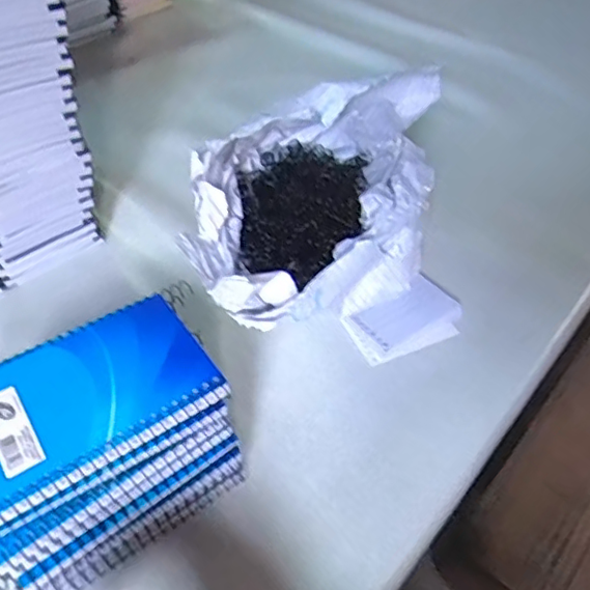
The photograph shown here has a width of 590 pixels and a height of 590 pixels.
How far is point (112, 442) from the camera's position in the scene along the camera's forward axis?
31.0 centimetres

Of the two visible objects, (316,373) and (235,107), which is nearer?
(316,373)

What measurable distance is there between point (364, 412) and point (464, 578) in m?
0.759

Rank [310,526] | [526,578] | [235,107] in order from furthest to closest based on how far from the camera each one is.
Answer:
[526,578]
[235,107]
[310,526]

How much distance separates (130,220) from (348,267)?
9.16 inches

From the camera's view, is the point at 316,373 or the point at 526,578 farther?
the point at 526,578

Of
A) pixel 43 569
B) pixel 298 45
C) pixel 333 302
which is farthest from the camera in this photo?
pixel 298 45

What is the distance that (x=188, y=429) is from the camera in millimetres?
330

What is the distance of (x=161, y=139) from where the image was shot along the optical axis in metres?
0.641

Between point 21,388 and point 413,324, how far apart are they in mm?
284

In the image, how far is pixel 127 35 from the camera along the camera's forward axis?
2.735 feet

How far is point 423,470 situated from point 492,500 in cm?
71.9

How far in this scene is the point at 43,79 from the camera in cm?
40.4

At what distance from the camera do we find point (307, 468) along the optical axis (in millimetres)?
396

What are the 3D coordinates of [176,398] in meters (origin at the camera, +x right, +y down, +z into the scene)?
(-0.064, 0.055, 0.327)

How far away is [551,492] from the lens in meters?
1.079

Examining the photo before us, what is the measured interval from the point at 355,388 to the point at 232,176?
19.0 cm

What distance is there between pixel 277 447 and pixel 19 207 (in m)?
0.263

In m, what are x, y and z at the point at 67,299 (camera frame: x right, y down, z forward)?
(-0.185, 0.003, 0.484)

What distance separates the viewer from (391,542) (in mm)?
373

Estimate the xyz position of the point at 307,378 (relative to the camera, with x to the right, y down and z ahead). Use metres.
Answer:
(0.008, 0.059, 0.442)

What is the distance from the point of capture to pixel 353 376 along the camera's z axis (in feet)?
1.469

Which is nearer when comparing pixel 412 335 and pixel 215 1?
pixel 412 335
